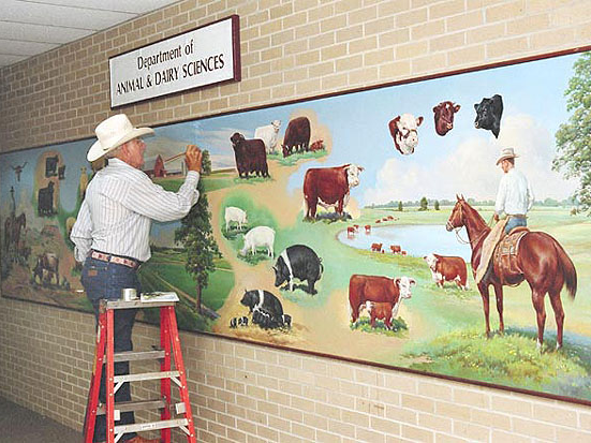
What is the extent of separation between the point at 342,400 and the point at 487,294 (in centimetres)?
108

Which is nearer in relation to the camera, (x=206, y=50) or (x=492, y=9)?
(x=492, y=9)

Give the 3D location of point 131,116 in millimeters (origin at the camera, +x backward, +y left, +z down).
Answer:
(-5866, 1110, -711)

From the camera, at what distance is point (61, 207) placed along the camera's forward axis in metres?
6.73

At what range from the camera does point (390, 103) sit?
396 cm

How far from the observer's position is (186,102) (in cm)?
532

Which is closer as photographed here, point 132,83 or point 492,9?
point 492,9

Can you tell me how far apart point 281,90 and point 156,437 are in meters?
2.48

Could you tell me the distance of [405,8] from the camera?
387cm

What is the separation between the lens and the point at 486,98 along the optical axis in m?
3.53

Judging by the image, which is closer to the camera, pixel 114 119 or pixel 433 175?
pixel 433 175

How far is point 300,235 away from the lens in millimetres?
4485

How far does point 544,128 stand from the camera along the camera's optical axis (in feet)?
10.9

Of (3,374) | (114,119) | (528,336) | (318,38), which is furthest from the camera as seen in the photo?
(3,374)

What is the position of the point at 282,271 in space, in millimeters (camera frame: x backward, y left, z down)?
(-4617, 68, 268)

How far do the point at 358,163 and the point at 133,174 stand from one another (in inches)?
61.2

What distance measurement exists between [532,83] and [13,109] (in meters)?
5.29

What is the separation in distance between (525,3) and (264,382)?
2469 mm

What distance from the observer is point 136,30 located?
5738 millimetres

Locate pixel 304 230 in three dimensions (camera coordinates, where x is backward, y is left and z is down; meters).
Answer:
(-4.46, -0.04, 0.04)

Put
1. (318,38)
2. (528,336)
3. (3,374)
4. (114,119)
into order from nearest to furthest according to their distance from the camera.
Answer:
1. (528,336)
2. (318,38)
3. (114,119)
4. (3,374)

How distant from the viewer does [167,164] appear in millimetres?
5522

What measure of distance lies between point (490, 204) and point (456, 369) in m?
0.72
